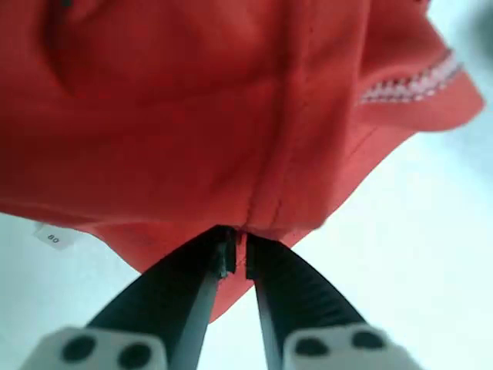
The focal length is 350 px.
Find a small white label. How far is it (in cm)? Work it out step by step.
Pixel: (56, 238)
Opposite edges: (34, 232), (73, 241)
Span in pixels = sqrt((73 - 34)^2 + (241 - 232)^2) = 40 px
Real span: about 1.7 cm
Depth = focal length * real span / span in pixels = 350 * 1.7 / 40 = 14.9 cm
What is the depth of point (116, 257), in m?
0.156
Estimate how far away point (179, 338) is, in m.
0.077
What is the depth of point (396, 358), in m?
0.070
